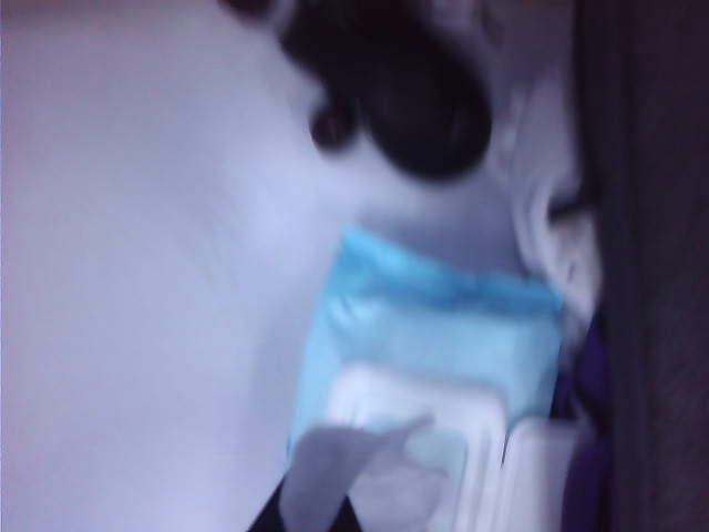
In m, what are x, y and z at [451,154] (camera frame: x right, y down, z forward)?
(0.048, -0.058, 0.267)

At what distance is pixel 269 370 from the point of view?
291 mm

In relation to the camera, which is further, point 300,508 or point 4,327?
point 4,327

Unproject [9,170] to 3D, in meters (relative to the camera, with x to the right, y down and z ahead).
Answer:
(-0.215, -0.058, 0.309)

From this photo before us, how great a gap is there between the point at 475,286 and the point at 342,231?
3.26 inches

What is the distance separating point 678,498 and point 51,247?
13.40 inches

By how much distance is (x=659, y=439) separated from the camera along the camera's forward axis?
7.35 inches

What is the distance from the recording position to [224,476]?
291mm

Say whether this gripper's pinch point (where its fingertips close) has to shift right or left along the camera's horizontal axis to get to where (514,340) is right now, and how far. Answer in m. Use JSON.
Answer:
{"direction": "right", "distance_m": 0.079}

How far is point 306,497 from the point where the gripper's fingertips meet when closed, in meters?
0.01

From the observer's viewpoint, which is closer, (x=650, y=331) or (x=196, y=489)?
(x=650, y=331)

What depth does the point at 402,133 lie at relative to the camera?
0.859 ft

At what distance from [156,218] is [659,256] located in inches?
10.17

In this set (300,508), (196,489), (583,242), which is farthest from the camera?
(196,489)

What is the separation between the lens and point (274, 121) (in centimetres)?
29.6

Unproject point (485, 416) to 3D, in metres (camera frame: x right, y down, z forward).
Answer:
(0.055, 0.067, 0.222)

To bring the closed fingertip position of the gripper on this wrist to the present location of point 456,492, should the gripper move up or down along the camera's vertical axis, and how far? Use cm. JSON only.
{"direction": "down", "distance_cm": 6.3}

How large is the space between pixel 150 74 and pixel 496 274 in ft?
0.77

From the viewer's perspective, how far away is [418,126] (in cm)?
25.9

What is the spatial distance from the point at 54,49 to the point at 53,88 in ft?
0.08

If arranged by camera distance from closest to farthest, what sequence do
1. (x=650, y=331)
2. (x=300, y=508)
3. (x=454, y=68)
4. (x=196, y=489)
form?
(x=300, y=508) < (x=650, y=331) < (x=454, y=68) < (x=196, y=489)

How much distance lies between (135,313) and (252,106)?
0.14 meters

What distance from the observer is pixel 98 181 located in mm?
304

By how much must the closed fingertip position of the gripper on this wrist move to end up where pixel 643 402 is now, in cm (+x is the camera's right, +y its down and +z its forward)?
(11.3, 1.4, 9.1)

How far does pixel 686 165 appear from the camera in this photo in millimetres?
179

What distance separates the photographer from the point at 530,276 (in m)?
0.25

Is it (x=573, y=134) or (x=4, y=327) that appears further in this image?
(x=4, y=327)
